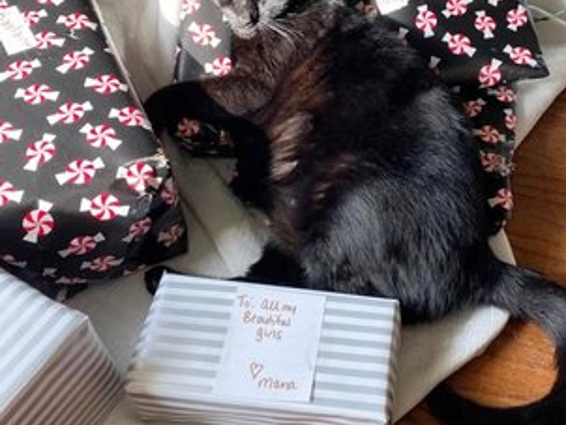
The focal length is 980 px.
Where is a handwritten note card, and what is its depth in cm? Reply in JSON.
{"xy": [272, 345], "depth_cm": 79.7}
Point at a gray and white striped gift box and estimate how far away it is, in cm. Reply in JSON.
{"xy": [201, 360], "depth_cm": 79.4}
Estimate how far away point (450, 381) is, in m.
0.870
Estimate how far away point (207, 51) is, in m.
0.963
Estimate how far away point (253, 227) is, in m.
0.952
